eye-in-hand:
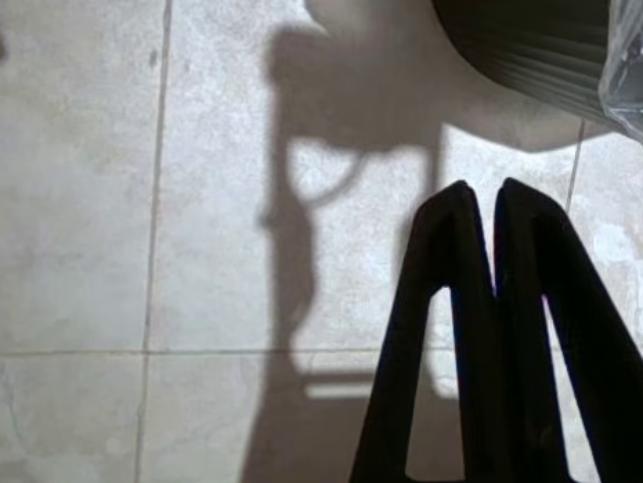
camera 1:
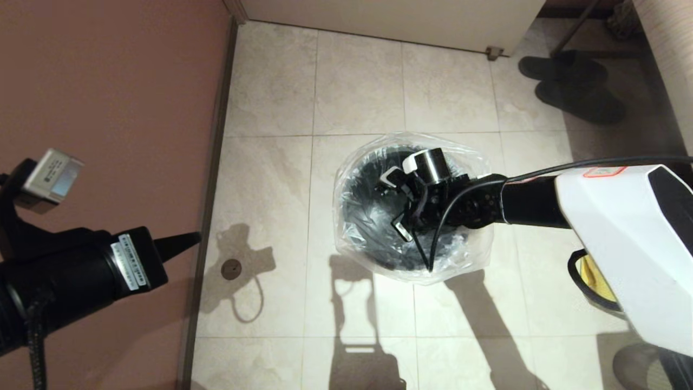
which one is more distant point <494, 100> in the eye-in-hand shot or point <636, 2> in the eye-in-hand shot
Point <494, 100> in the eye-in-hand shot

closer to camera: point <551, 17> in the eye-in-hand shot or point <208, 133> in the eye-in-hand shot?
Point <551, 17> in the eye-in-hand shot

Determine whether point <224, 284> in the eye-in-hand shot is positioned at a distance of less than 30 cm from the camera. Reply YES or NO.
NO

